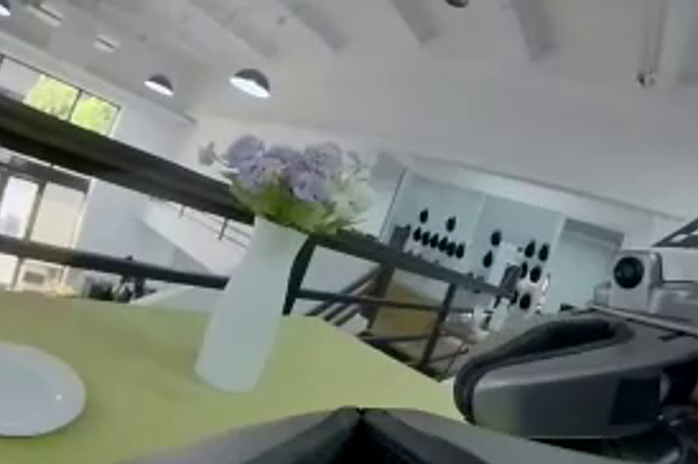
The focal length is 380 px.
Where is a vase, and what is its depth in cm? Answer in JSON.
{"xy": [240, 337], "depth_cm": 48.7}
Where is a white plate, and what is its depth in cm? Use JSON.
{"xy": [19, 373], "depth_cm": 28.9}
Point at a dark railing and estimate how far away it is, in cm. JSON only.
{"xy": [8, 121], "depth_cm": 46.6}
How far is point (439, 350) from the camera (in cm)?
274.0
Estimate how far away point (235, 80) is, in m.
4.504
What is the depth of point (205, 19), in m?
5.075
